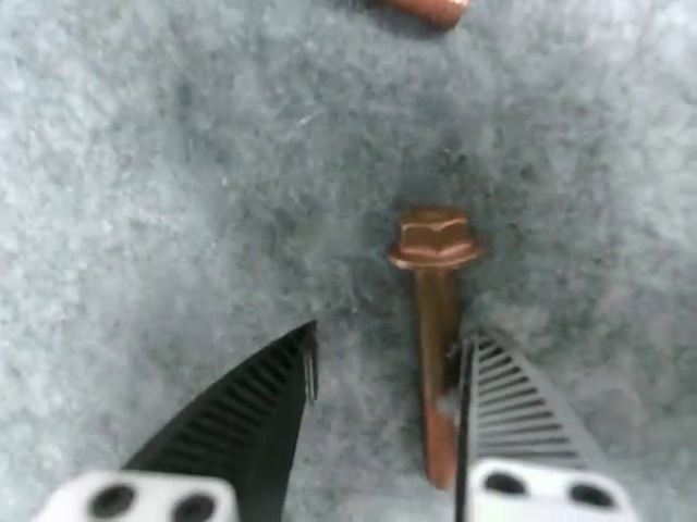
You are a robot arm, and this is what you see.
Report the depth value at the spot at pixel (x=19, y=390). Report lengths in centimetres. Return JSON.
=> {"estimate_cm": 14.0}
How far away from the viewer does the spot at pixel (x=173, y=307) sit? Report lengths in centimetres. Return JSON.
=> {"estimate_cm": 12.3}
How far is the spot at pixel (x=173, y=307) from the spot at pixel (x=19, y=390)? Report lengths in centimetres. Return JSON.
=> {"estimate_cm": 5.9}
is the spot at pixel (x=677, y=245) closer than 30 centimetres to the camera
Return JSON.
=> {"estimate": true}
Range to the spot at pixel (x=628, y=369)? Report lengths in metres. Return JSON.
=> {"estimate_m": 0.112}
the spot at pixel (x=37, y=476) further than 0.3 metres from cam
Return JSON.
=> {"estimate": false}
